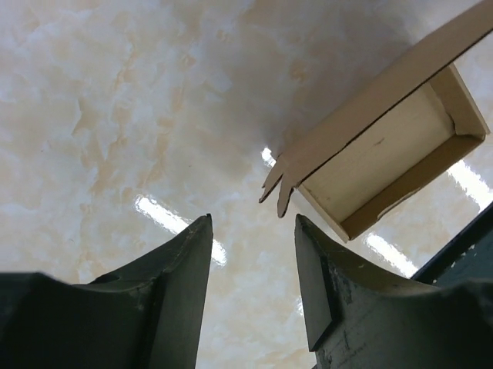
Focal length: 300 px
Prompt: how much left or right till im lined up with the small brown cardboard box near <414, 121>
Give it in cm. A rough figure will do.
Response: right 13

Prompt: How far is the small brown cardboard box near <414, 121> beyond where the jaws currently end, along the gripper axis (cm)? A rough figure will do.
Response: 11

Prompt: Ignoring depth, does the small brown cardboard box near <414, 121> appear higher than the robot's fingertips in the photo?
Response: yes

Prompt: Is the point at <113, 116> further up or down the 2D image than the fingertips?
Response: up

